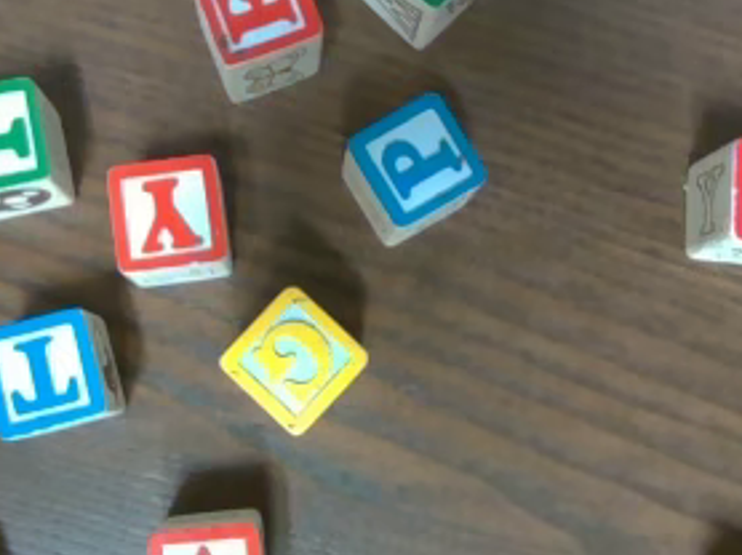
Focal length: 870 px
Q: If a flashlight at the cube near <412, 161> were aimed straight at the block near <292, 361>, which way across the photo would its beam point, left or right?
A: Left
Q: Which side of the block near <292, 361> is the cube near <412, 161> not on, right or left?
A: Left
Q: In a Cartesian frame with y pointing up over the image, would subtracting the y of the block near <292, 361> from the y of the cube near <412, 161> give a negative or positive number?
A: Positive
